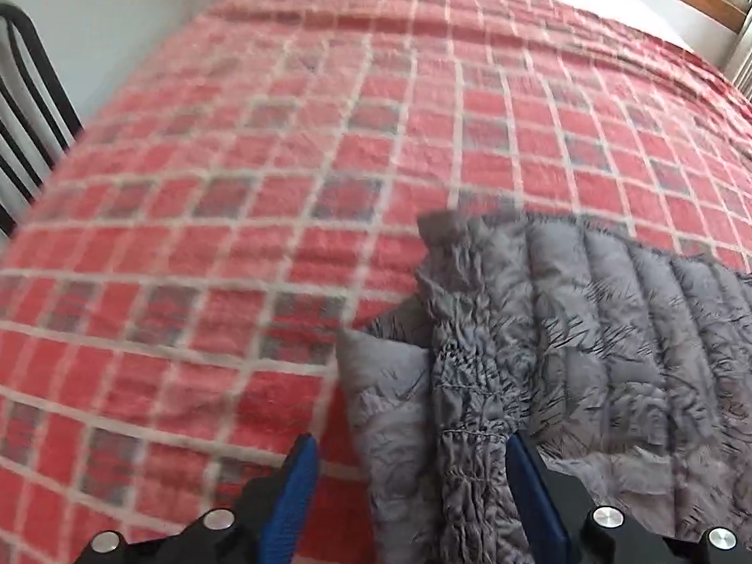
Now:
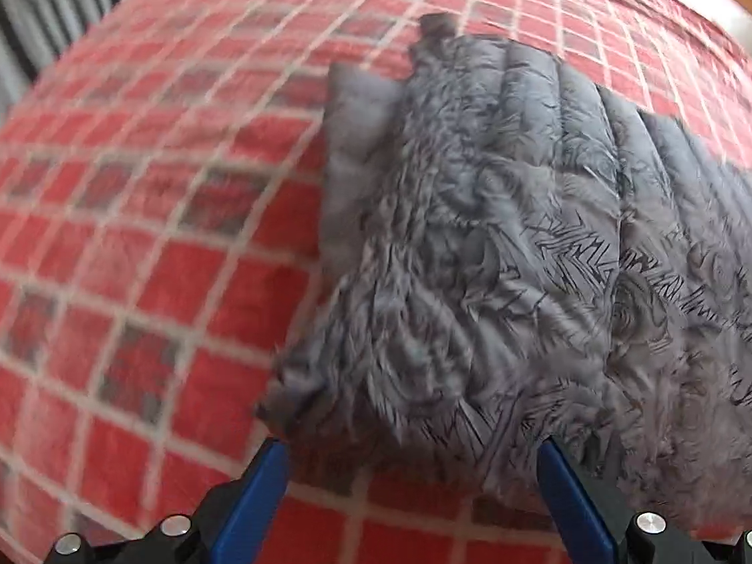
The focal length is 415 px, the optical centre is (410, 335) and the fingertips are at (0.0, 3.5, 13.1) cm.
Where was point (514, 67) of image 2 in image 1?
[542, 277]
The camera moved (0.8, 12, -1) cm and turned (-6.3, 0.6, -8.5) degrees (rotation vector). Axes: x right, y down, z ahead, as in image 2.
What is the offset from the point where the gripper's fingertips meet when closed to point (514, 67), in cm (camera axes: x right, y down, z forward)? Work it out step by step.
Same point in image 1: (542, 277)
Lens distortion: too large to triangulate
Depth ≈ 22.8 cm
Right of the camera ≈ 7.0 cm
Down from the camera ≈ -17.9 cm
Offset = (right, down, depth) - fingertips = (7.0, -17.9, 22.8) - (0.0, 3.5, 13.1) = (7.0, -21.4, 9.7) cm
Between the fingers? no
